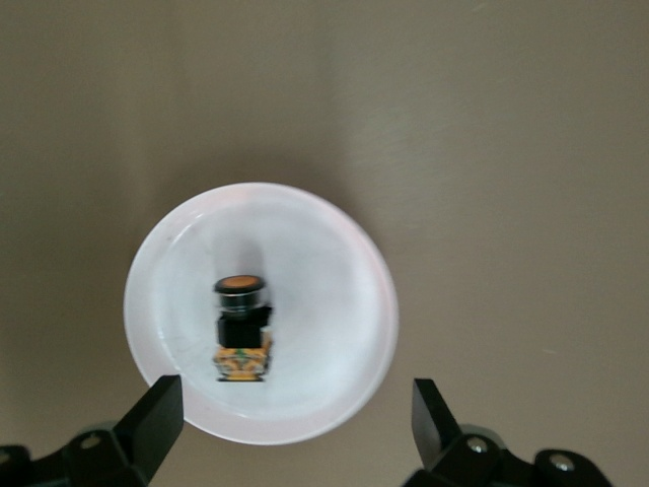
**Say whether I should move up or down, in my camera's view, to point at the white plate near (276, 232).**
From the wrist cam's viewpoint, getting the tool on the white plate means going up.

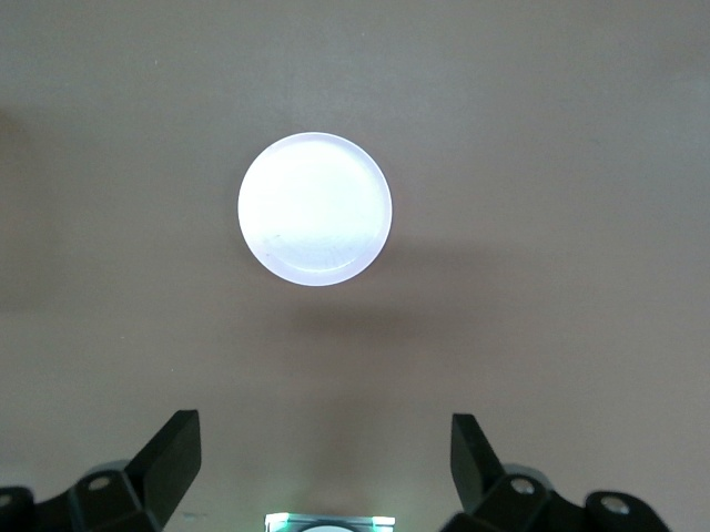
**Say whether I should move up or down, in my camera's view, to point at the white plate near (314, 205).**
From the wrist cam's viewpoint, getting the tool on the white plate near (314, 205) means going up.

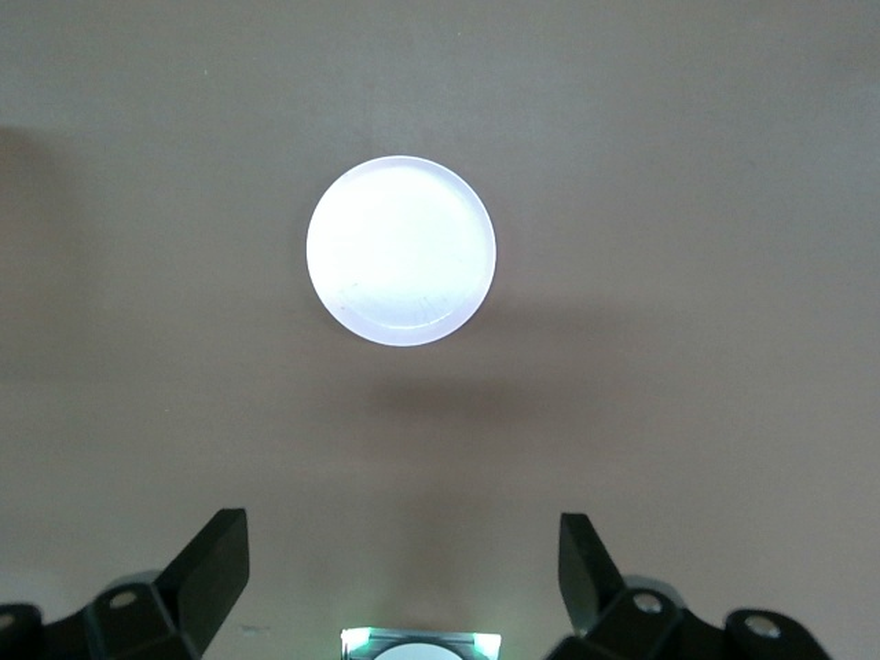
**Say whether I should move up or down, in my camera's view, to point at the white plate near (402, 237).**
From the wrist cam's viewpoint, getting the tool on the white plate near (402, 237) means going up.

